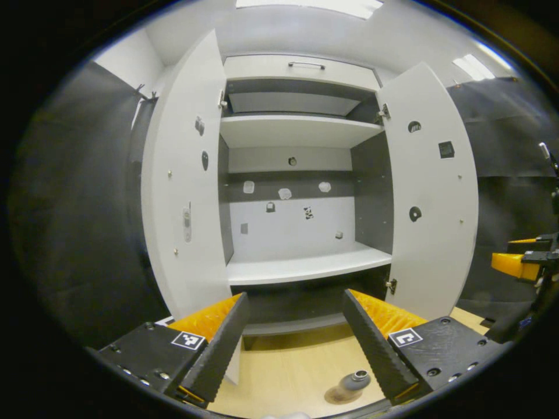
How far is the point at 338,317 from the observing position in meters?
0.451

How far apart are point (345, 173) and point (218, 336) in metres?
0.723

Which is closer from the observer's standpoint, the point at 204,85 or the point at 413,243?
the point at 204,85

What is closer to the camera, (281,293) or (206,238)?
(206,238)

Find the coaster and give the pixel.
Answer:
[333,399]

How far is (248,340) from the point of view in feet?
1.594

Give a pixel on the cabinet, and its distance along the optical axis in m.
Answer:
[298,174], 0.669 m

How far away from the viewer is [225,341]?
82 millimetres

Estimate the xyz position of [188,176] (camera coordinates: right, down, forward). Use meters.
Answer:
(-0.123, -0.050, 0.227)

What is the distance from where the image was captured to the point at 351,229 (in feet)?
2.320

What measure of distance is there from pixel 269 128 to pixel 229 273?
45.2 cm

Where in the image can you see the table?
[286,372]

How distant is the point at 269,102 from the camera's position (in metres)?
0.550

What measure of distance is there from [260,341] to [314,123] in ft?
2.602

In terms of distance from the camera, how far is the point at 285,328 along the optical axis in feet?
1.399

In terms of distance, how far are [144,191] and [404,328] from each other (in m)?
0.226

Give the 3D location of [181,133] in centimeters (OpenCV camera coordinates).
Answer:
(-12.2, -10.5, 18.8)

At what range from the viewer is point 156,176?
0.472 feet

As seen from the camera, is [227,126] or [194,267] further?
[227,126]

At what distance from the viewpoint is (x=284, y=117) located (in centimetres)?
41.7
